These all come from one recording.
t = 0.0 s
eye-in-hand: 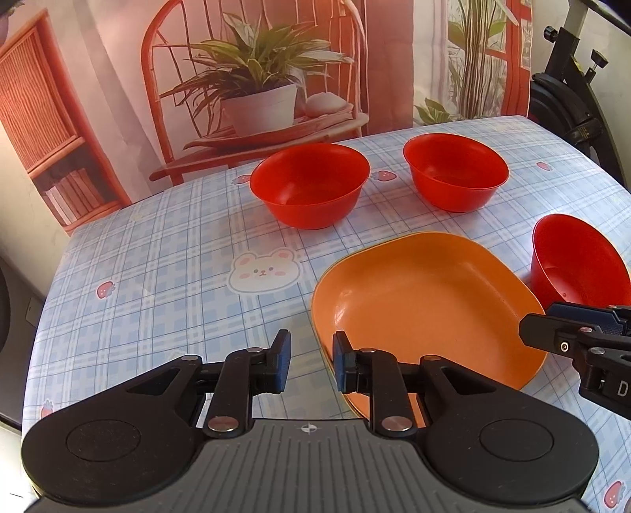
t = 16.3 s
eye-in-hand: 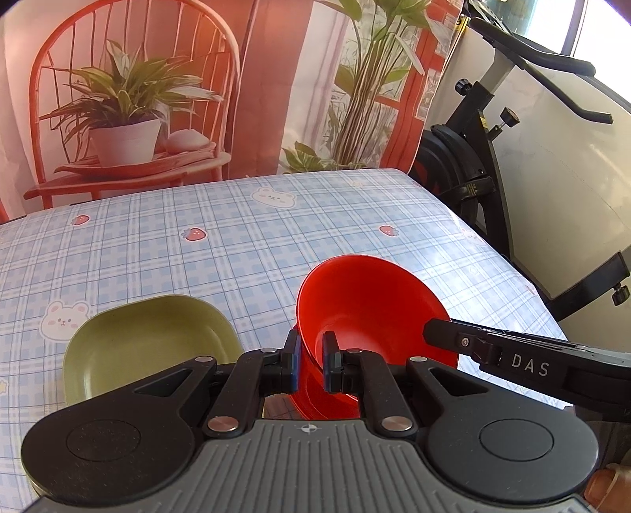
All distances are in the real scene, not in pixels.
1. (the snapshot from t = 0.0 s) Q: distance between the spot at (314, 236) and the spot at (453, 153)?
7.1 inches
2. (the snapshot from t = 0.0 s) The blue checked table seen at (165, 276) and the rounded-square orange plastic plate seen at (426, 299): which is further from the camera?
the blue checked table
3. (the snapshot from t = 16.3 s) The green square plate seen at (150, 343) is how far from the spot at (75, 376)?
2.7 inches
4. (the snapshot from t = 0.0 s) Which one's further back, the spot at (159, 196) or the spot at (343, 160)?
the spot at (159, 196)
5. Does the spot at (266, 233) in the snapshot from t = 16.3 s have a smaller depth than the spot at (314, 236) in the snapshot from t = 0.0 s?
no
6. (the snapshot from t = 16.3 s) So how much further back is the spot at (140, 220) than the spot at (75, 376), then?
6.5 inches
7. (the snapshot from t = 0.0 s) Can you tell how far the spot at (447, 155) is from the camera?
10.8 inches
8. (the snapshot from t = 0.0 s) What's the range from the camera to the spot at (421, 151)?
10.7 inches
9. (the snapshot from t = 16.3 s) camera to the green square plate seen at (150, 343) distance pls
7.7 inches
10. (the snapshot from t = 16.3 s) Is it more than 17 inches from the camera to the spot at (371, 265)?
no
